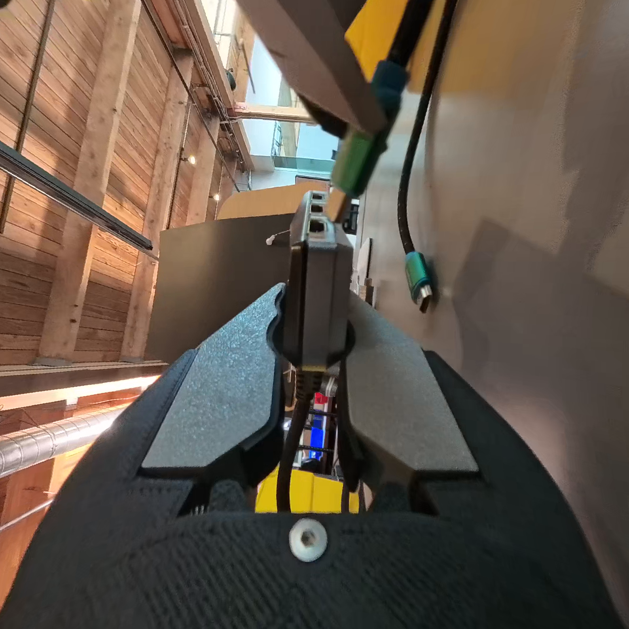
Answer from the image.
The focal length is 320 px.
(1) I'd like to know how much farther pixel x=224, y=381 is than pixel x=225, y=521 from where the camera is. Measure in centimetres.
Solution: Just about 3.2 cm.
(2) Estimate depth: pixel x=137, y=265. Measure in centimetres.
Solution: Maybe 433.9 cm.
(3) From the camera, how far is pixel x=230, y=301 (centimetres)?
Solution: I'd say 54.6 cm.
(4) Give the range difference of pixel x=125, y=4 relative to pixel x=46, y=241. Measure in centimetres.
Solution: Something like 47.8 cm.
